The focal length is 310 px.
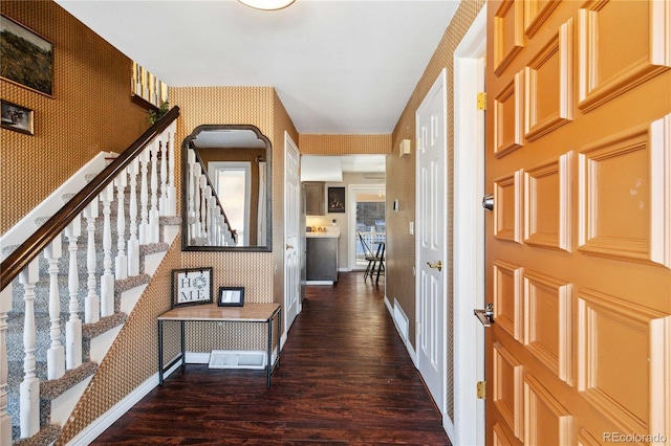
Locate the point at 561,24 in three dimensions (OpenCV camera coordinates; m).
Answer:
(0.49, -0.43, 0.67)

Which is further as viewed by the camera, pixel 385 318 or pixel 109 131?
pixel 385 318

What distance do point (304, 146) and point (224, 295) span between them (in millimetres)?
2367

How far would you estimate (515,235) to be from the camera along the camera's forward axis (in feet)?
2.85

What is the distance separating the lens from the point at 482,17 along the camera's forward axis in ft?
4.50

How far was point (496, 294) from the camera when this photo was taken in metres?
1.00

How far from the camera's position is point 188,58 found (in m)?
2.24

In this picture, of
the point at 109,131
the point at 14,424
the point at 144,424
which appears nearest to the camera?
the point at 14,424

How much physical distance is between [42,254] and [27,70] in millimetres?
1325

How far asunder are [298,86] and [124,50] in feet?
4.12

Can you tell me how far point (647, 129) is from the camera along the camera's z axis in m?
0.47

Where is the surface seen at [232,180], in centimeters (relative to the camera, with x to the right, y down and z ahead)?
(-98, -40, 298)

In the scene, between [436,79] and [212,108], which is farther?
[212,108]

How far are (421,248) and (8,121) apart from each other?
3053 mm

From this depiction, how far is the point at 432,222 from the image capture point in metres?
2.20

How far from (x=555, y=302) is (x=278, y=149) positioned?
2.65 meters

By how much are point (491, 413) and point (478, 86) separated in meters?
1.51

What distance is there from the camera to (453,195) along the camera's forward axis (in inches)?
69.6

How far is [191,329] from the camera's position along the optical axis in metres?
2.80

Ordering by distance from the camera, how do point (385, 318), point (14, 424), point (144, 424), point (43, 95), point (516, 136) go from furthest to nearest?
point (385, 318)
point (43, 95)
point (144, 424)
point (14, 424)
point (516, 136)

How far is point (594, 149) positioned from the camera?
579 millimetres

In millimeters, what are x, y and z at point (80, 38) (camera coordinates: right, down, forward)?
(-2182, -1582, 2678)

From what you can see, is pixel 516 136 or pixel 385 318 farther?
pixel 385 318
